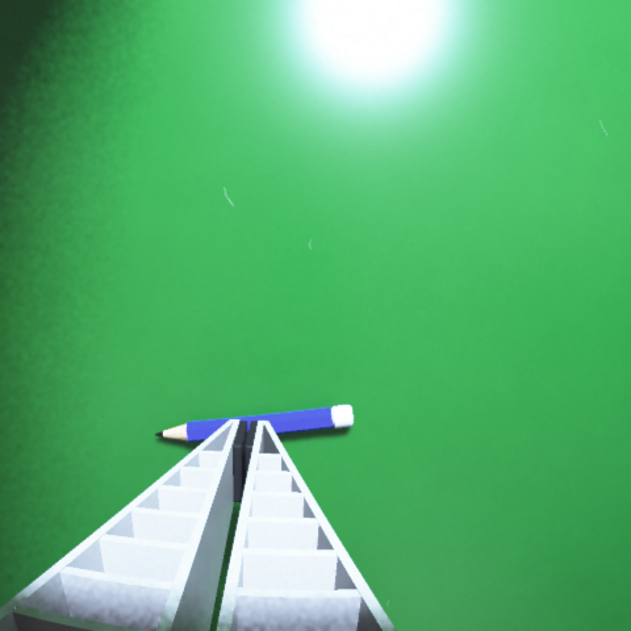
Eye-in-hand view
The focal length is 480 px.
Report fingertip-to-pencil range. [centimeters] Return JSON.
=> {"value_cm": 5.2}
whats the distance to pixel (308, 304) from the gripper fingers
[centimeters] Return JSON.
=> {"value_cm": 7.3}
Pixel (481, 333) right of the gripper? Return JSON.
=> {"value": true}
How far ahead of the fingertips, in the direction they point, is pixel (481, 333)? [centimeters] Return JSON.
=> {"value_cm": 5.6}
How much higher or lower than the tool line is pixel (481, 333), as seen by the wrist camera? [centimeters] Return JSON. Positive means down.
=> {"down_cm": -2.5}
